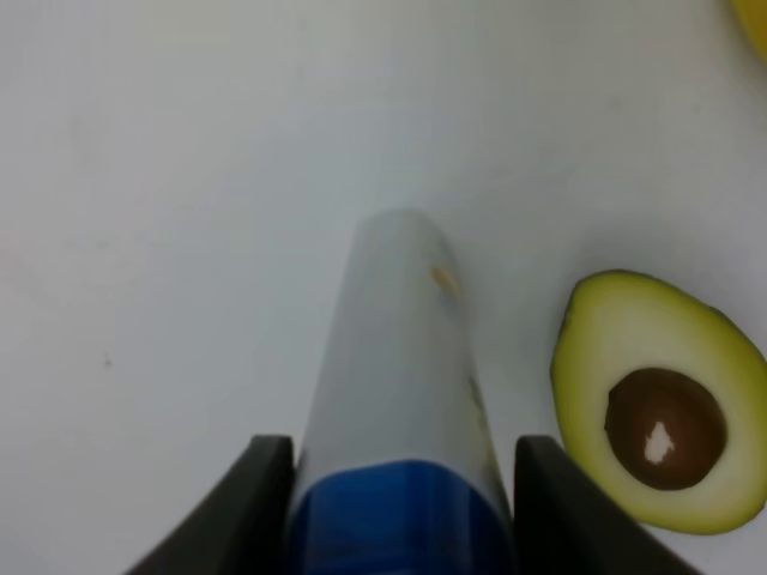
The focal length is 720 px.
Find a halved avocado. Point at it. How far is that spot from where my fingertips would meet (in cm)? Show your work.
Where the fingertips would meet: at (412, 477), depth ≈ 12.0 cm
Halved avocado: at (652, 403), depth ≈ 21.6 cm
Forward = object depth - fingertip depth = 21.6 - 12.0 = 9.6 cm
Right of the fingertips ≈ 7.5 cm
Down from the fingertips ≈ 0.2 cm
Total distance = √(forward² + right² + down²) = √(9.6² + 7.5² + 0.2²) = 12.2 cm
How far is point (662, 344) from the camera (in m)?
0.218
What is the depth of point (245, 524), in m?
0.089
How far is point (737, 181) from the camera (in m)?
0.248
